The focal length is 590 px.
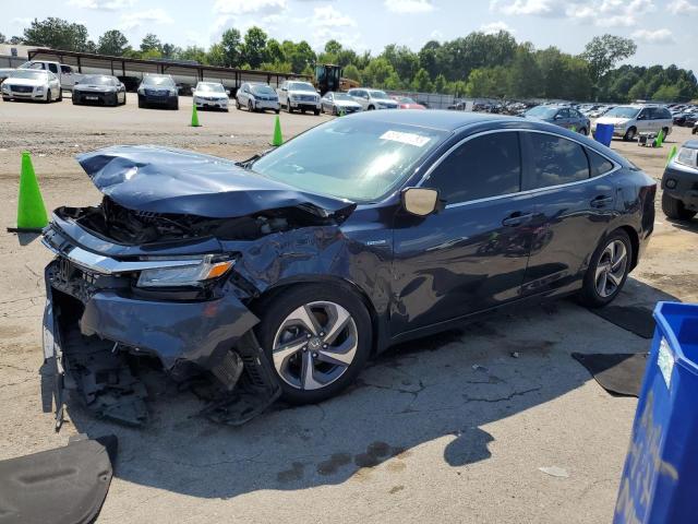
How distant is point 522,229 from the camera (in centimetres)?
433

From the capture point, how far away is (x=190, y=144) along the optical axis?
14.4 m

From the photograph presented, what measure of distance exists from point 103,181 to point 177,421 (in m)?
1.47

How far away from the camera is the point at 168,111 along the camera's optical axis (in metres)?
25.9

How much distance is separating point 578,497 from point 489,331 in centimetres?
201

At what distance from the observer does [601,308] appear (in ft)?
18.0

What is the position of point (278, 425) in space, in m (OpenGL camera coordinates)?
(-0.39, -0.92, -3.31)

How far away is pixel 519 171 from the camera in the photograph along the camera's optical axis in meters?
4.44

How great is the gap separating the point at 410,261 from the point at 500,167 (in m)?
1.17

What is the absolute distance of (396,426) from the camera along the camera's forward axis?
3387mm

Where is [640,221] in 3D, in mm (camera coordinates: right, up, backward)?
(2703, 379, -5469)

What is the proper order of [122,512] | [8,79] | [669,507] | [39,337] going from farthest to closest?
[8,79] > [39,337] > [122,512] > [669,507]

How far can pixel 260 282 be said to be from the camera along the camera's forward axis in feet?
10.3

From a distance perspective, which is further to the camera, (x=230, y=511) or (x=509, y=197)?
(x=509, y=197)

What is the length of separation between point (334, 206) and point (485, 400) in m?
1.56

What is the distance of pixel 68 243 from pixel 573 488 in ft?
10.0

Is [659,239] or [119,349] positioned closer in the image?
[119,349]

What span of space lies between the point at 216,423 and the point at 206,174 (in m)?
1.44

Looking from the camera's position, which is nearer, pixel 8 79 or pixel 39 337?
pixel 39 337

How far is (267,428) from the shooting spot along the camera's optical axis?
328cm

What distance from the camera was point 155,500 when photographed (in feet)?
8.79

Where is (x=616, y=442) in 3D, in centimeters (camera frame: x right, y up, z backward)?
(154, -104, -339)

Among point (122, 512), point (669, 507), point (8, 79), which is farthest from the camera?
point (8, 79)
